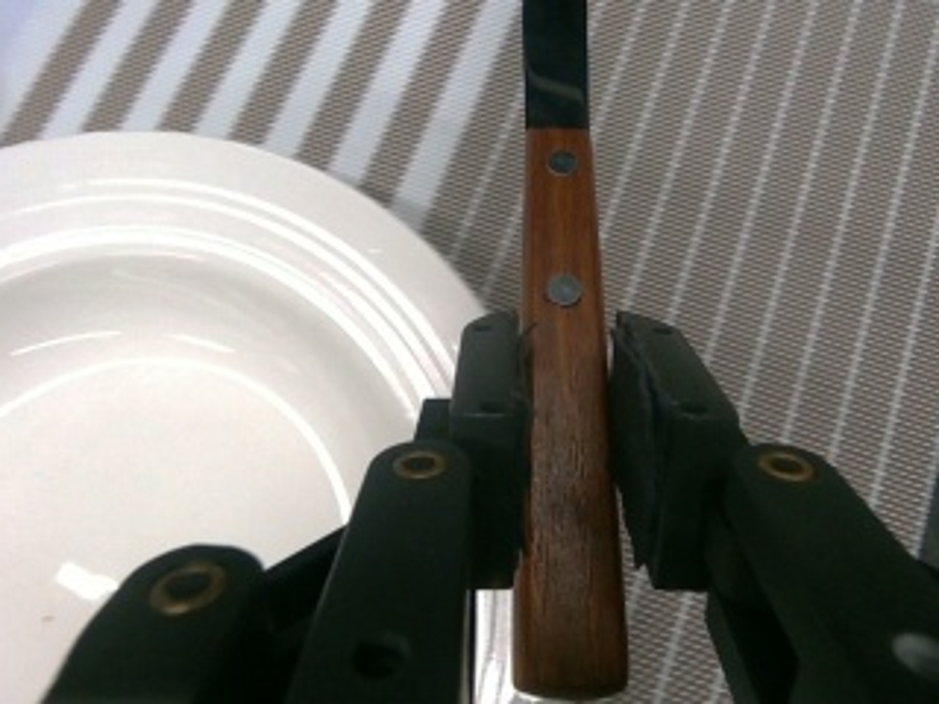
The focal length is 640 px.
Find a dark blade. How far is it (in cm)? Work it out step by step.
Location: (561, 80)
Edge pixels: (526, 64), (588, 64)
Size in the image = 588 - 526 = 62 px
Physical size ~ 1.3 cm
Depth = focal length * physical size / size in the image = 640 * 1.3 / 62 = 13.4 cm
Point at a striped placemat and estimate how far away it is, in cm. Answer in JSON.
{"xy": [808, 118], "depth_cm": 18.9}
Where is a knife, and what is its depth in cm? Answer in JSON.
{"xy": [570, 649], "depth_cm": 7.9}
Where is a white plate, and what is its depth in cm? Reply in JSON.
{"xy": [180, 321], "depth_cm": 16.3}
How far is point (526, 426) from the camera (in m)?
0.079
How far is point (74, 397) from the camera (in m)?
0.164
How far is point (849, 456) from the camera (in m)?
0.168
